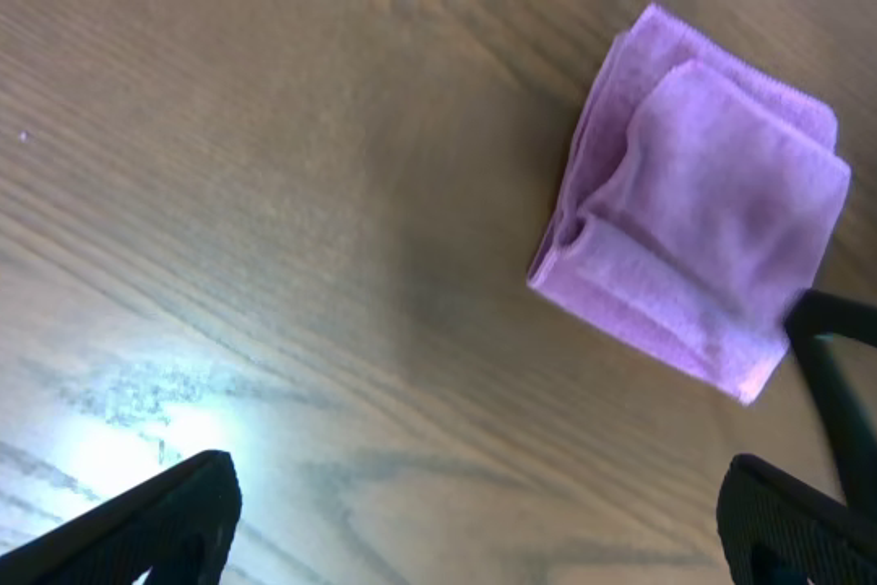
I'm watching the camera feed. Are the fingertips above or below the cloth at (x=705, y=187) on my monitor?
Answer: Below
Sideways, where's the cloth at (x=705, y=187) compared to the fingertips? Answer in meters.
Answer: 0.120 meters to the right
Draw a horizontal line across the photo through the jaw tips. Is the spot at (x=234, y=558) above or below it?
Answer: Below
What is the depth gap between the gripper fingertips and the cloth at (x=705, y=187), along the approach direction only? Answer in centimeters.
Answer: Approximately 19.7 centimeters
